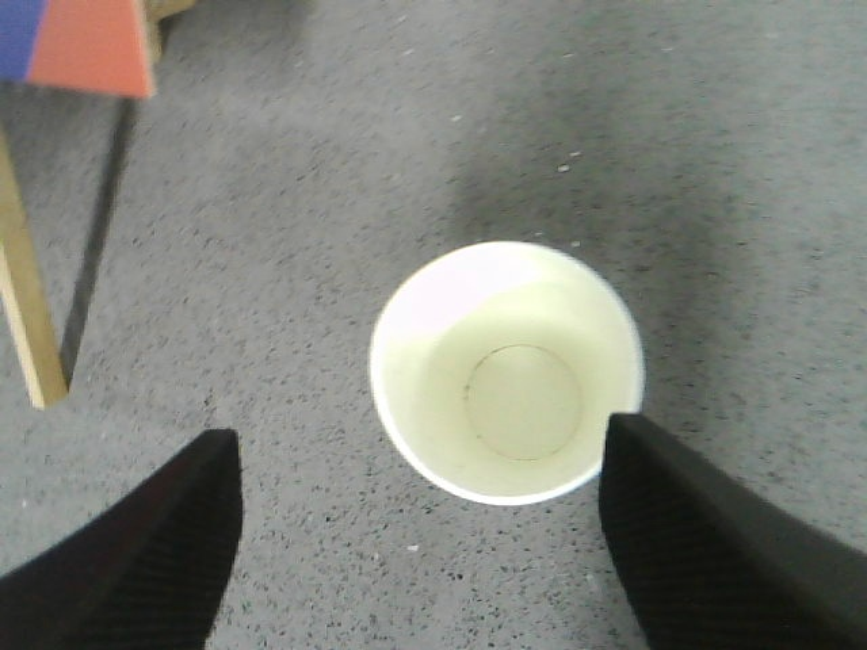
For the fingertips to be even with the cup near (508, 373), the arm must advance 8.0 inches.
With respect to the gripper tips, the lateral displacement of the wooden leg near (30, 285) is 7.8 inches to the left.
Measured against the claw, the cup near (508, 373) lies right.
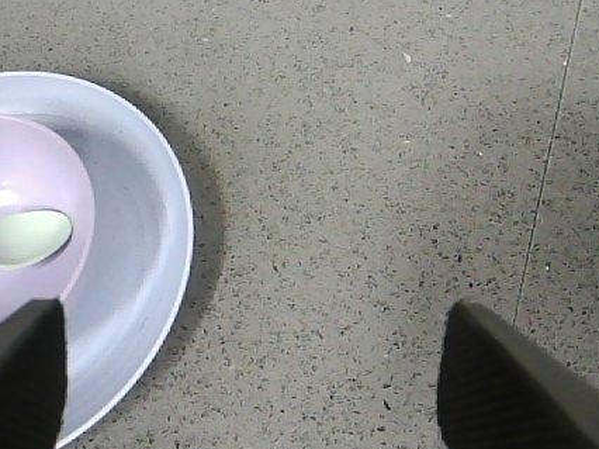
For the fingertips to be even with the plate near (146, 214), the arm must advance 9.4 inches.
With respect to the gripper tips, the lateral displacement of the plate near (146, 214) is 2.3 inches to the left.
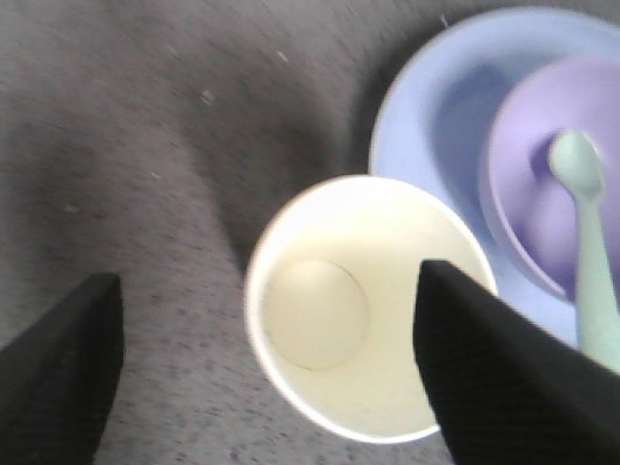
For the fingertips to be even with the cup, the arm must advance 6.4 inches.
With respect to the gripper tips, the lateral displacement of the cup is 2.3 inches to the right.
